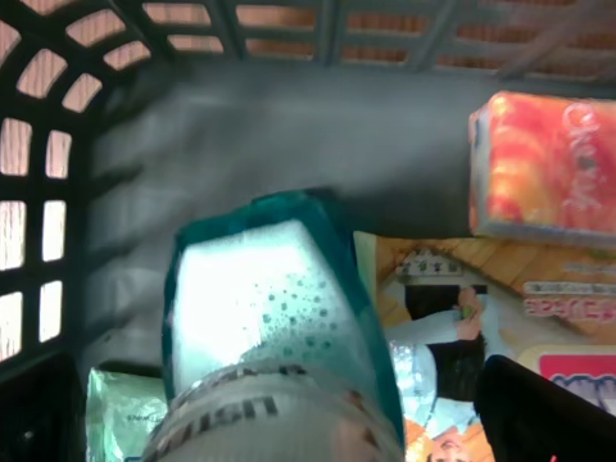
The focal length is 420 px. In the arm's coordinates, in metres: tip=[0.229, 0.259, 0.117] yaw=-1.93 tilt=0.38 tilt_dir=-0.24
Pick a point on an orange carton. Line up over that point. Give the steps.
Orange carton: pixel (578, 158)
Where the gripper would land: (283, 287)
Gap right in the picture ≈ 0.108 m
Gap up in the picture ≈ 0.057 m
Picture right, in the arm's axes = (cos(yaw), sin(yaw)) = (cos(-1.93), sin(-1.93)) = (-0.352, -0.936)
Picture up, in the arm's axes = (-sin(yaw), cos(yaw)) = (0.936, -0.352)
Move = gap right × picture right + gap up × picture up = 0.108 × (-0.352, -0.936) + 0.057 × (0.936, -0.352) = (0.015, -0.121) m
Target = tip + move = (0.229, 0.259) + (0.015, -0.121) = (0.244, 0.138) m
Length of the move = √(0.015² + (-0.121)²) = 0.122 m
Lined up before the move (within 0.02 m)? 0.122 ≥ 0.02, so no
